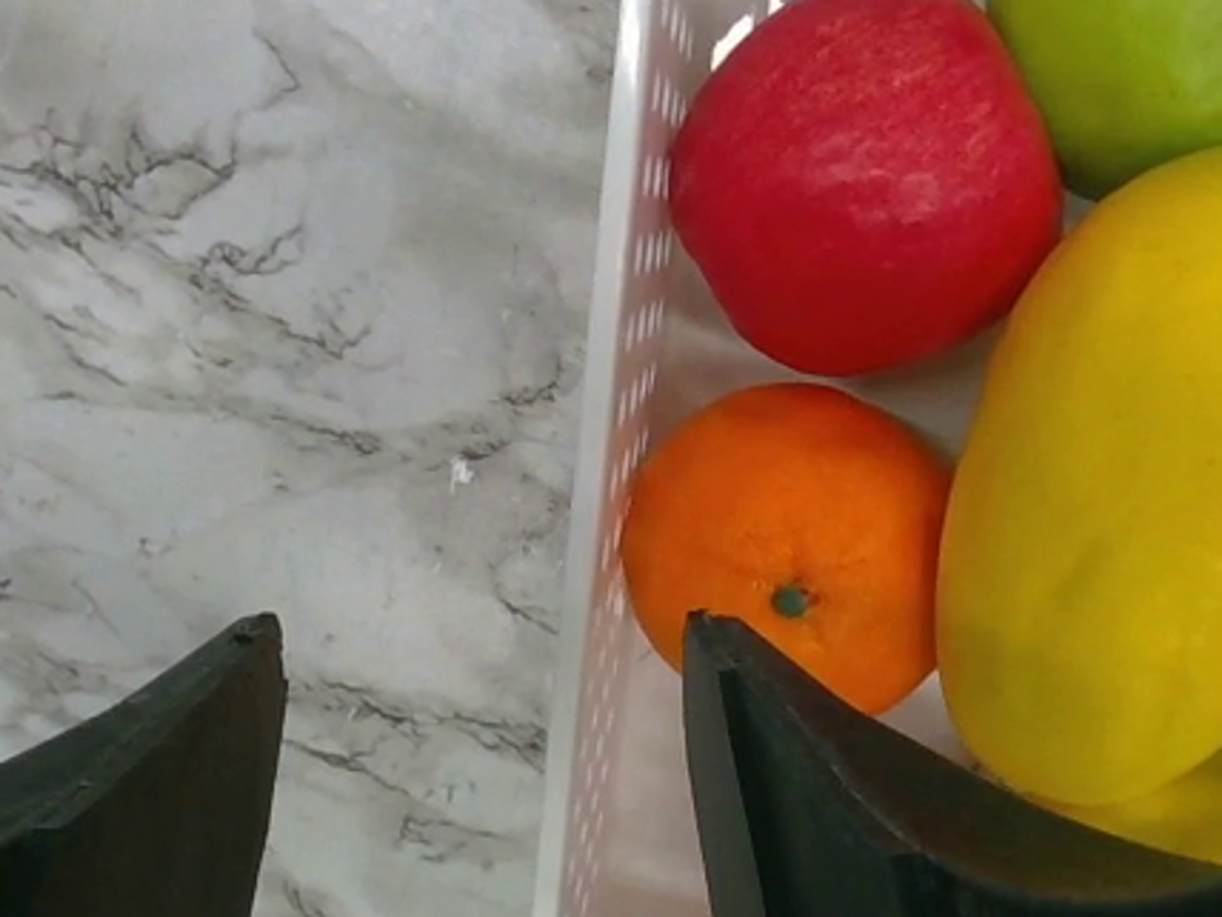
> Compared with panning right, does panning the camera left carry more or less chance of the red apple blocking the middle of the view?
less
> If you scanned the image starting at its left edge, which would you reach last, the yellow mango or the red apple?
the yellow mango
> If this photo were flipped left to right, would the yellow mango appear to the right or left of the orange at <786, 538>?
left
